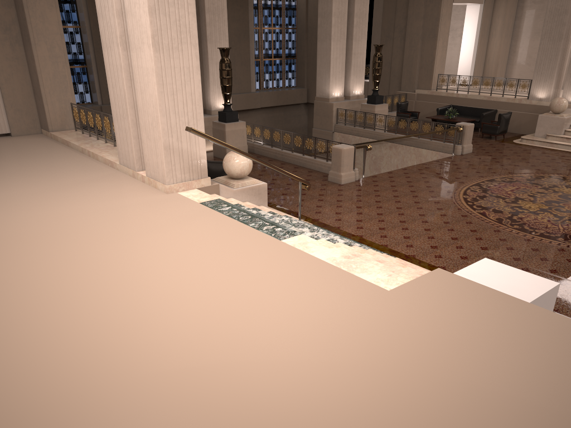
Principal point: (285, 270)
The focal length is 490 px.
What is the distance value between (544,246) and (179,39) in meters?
6.32

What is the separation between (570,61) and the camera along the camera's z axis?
15189 millimetres

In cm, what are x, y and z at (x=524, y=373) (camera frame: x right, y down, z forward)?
(163, 71, 336)

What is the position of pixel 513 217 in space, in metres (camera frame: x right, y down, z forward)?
(4.26, -0.99, 9.17)

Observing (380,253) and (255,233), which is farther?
(380,253)

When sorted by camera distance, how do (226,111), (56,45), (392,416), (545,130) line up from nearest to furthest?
1. (392,416)
2. (56,45)
3. (226,111)
4. (545,130)

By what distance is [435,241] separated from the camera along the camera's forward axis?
8.09 meters

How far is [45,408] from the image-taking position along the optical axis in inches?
120

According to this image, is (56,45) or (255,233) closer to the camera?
(255,233)

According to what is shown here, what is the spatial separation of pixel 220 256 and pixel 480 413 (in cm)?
304

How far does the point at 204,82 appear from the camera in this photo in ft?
46.8

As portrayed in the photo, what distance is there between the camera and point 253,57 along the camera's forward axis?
2233 centimetres

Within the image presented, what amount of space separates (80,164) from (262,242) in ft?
16.8

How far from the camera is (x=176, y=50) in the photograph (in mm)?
6590

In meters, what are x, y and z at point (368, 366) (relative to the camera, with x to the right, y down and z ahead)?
(0.58, 0.67, 3.44)

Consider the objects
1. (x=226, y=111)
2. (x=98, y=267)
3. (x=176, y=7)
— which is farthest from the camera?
(x=226, y=111)

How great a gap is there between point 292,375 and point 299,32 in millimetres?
23915

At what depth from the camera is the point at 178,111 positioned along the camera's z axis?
691 centimetres

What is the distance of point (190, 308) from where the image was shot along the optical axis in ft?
13.7

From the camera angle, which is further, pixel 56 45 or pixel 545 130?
pixel 545 130

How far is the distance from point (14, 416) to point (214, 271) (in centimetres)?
224

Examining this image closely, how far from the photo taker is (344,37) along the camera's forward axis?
54.5ft

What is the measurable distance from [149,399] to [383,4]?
21.1 m
